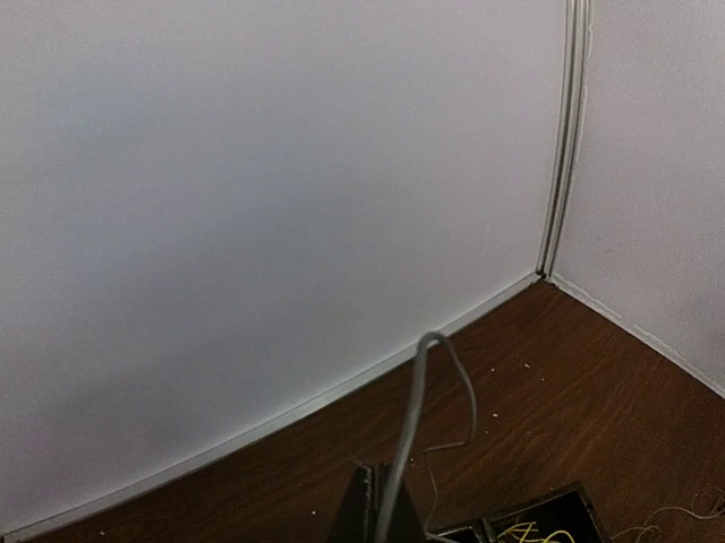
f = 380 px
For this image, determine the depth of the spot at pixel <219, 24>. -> In camera coordinates, the spot at pixel <219, 24> has a depth of 0.263 m.
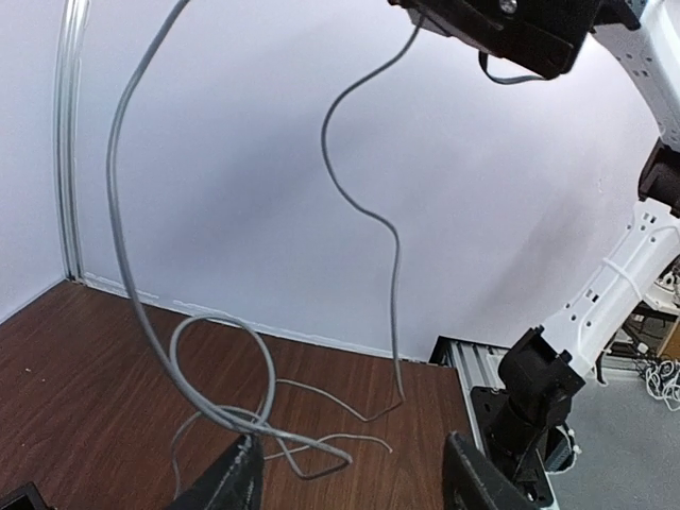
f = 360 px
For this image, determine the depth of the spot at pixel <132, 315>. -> In camera coordinates, the spot at pixel <132, 315> has a depth of 0.483 m.
